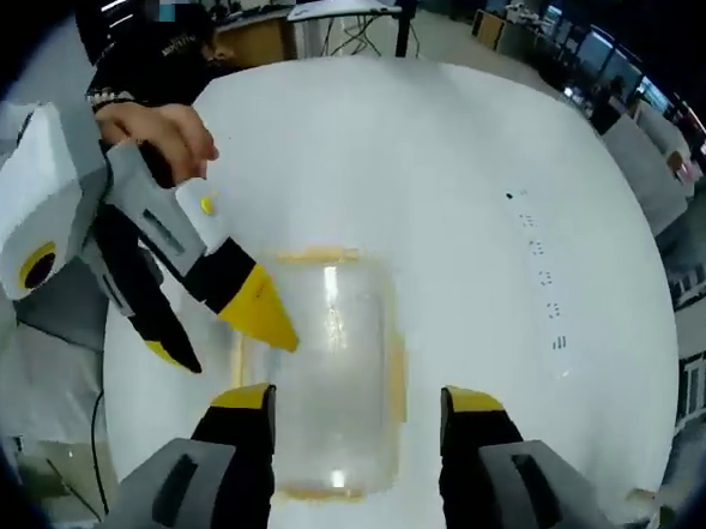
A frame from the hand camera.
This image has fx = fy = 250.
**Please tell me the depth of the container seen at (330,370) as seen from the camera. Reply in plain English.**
Its depth is about 22 cm.

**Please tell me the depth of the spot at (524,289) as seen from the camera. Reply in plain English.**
Its depth is about 25 cm.

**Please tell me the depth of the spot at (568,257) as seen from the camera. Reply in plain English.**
Its depth is about 27 cm.

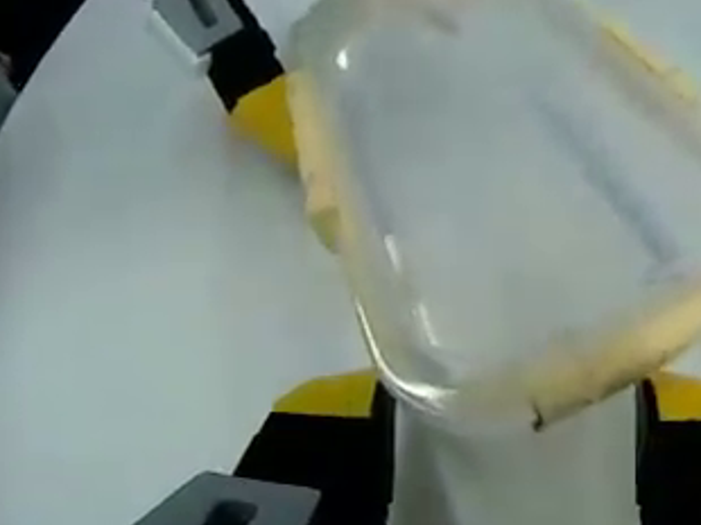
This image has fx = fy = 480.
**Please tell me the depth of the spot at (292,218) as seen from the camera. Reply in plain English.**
Its depth is about 22 cm.

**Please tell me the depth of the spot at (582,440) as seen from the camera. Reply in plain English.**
Its depth is about 14 cm.

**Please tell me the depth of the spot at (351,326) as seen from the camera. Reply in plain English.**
Its depth is about 18 cm.

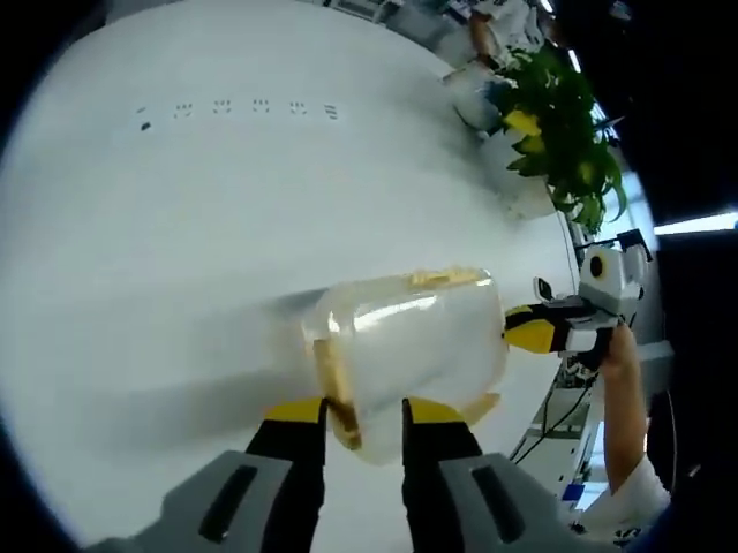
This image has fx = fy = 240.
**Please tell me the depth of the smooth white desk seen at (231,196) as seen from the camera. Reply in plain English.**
Its depth is about 16 cm.

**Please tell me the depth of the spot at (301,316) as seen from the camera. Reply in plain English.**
Its depth is about 18 cm.

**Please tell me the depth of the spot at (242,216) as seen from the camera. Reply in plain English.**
Its depth is about 17 cm.

